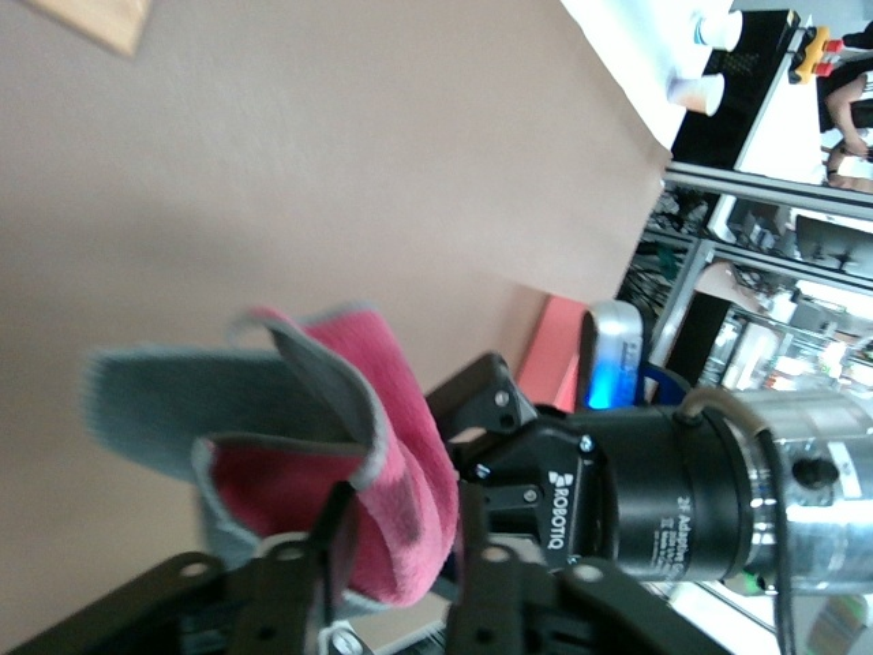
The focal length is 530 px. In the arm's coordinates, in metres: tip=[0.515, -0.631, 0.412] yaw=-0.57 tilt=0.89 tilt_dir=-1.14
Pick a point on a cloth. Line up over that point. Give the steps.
Cloth: at (255, 426)
Spot straight below the gripper: (407, 533)
Offset right in the picture ≈ -0.019 m
Offset up in the picture ≈ 0.026 m
Picture right, in the arm's axes = (cos(yaw), sin(yaw)) = (cos(-0.57), sin(-0.57)) = (0.842, -0.540)
Picture up, in the arm's axes = (-sin(yaw), cos(yaw)) = (0.540, 0.842)
Move = offset right · picture right + offset up · picture up = -0.019 · (0.842, -0.540) + 0.026 · (0.540, 0.842) = (-0.002, 0.032) m
Goal = tip + move = (0.515, -0.631) + (-0.002, 0.032) = (0.513, -0.599) m
Length of the move = √((-0.002)² + 0.032²) = 0.032 m
Lined up to begin with (within 0.02 m)? 0.032 ≥ 0.02, so no
